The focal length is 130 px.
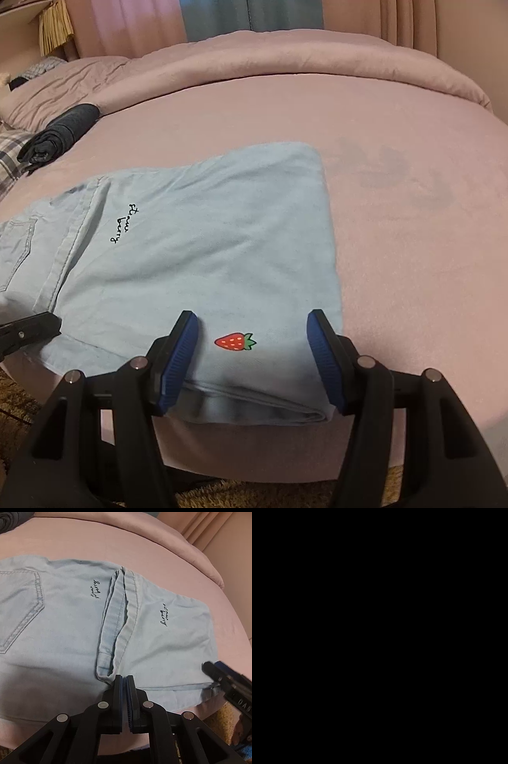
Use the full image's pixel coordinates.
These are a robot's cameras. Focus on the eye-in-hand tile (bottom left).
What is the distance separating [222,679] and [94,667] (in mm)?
181

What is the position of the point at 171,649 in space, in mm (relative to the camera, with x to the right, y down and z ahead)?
(62, 15, 169)

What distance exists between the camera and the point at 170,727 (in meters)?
0.053

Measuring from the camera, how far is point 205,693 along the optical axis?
16.9cm

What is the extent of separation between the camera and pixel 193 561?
1.570 feet

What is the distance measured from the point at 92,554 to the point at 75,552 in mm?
32

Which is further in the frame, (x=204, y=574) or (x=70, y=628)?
(x=204, y=574)

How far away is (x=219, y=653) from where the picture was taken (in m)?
0.265

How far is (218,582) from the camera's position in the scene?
53.5cm

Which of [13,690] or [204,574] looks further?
[204,574]

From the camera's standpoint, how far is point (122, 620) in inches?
5.92

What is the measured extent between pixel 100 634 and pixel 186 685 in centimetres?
12.8

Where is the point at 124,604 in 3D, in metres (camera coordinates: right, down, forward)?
(-0.001, -0.042, 0.161)

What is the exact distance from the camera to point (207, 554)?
874 millimetres

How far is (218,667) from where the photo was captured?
0.162 m

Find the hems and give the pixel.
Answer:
(120, 618)

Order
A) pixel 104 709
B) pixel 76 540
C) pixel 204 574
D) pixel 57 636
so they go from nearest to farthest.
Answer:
pixel 104 709 < pixel 57 636 < pixel 76 540 < pixel 204 574

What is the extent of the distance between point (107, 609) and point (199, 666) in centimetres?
16.0
